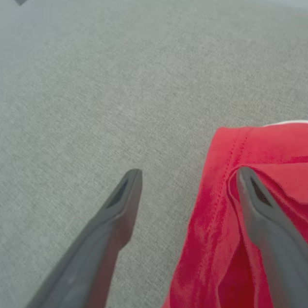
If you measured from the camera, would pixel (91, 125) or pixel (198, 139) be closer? Looks like pixel (198, 139).
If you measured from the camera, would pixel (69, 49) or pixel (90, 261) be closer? Looks like pixel (90, 261).
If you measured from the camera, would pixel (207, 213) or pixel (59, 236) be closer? Looks like pixel (207, 213).
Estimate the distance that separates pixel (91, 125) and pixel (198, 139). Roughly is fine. approx 11 cm
